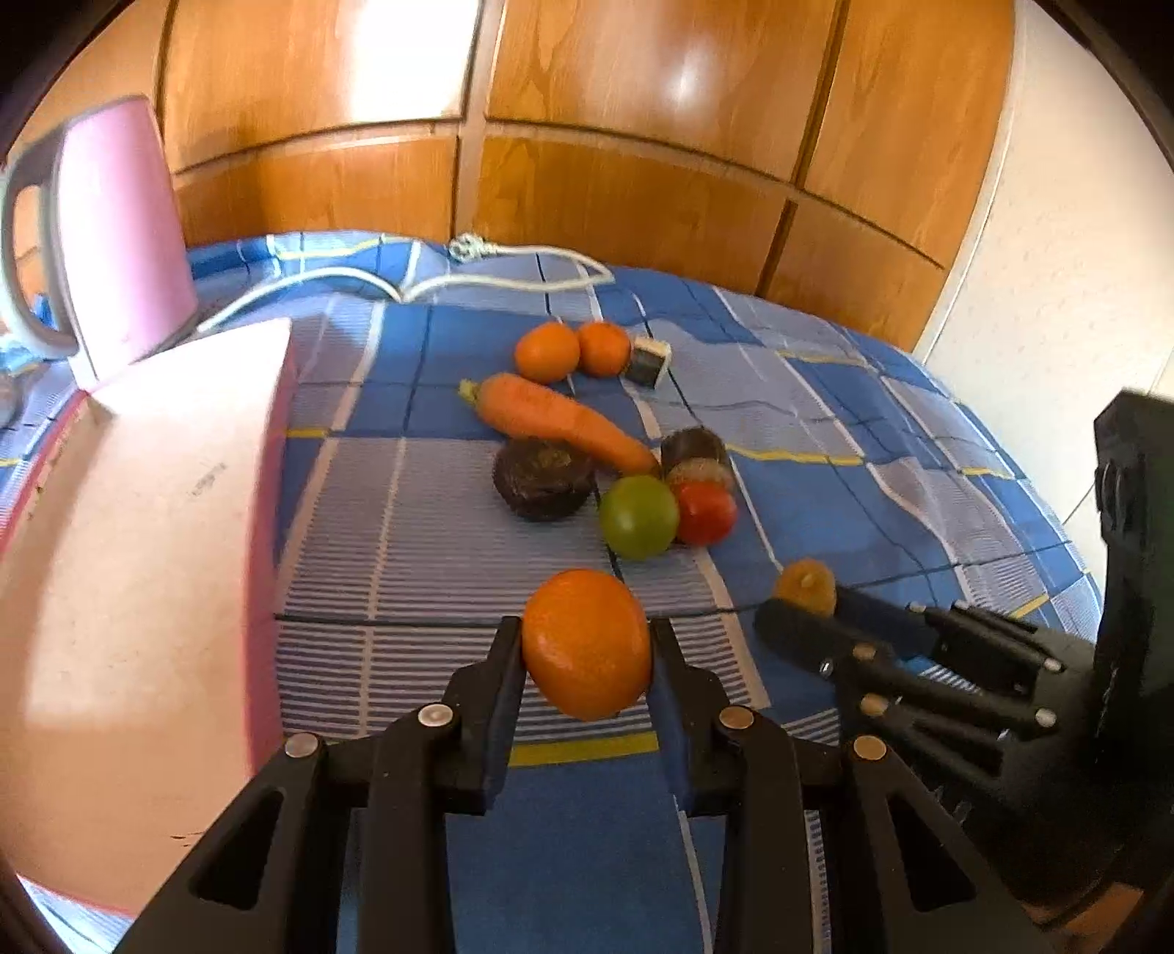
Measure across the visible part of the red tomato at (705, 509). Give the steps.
Real size ≈ 2.7 cm
Endpoints: (702, 482), (709, 544)
Size in pixels = √((709 − 702)² + (544 − 482)²) = 62 px
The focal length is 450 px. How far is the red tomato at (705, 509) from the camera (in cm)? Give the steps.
Depth = focal length × real size / size in pixels = 450 × 2.7 / 62 = 19.6 cm
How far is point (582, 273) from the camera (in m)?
0.381
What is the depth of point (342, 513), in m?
0.169
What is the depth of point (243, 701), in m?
0.081
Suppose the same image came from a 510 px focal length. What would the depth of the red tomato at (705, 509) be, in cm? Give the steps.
Depth = focal length × real size / size in pixels = 510 × 2.7 / 62 = 22.2 cm
